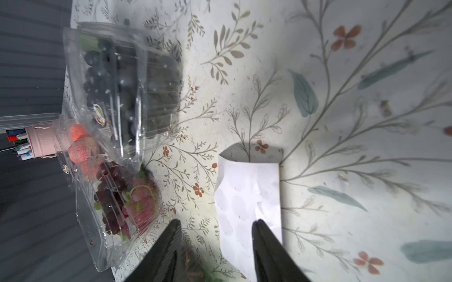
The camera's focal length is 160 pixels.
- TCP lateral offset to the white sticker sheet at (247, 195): 25 mm right
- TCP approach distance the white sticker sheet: 48 mm
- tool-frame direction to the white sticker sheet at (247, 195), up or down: down
